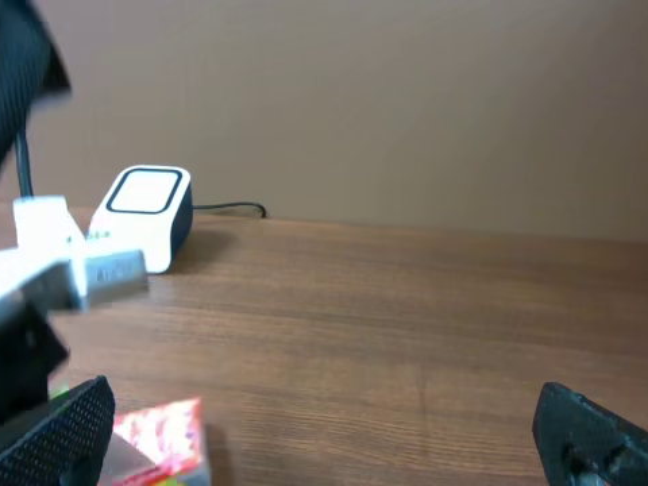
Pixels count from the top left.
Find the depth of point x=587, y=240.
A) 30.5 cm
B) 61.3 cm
B) 61.3 cm
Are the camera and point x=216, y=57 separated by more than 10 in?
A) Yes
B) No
A) Yes
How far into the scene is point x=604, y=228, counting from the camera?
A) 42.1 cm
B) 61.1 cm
B) 61.1 cm
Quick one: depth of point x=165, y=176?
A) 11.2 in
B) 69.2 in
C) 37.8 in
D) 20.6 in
D) 20.6 in
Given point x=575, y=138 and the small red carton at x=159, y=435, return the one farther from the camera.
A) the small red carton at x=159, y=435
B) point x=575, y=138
B) point x=575, y=138
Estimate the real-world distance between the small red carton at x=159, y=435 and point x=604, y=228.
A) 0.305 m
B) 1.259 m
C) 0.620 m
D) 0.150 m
C) 0.620 m
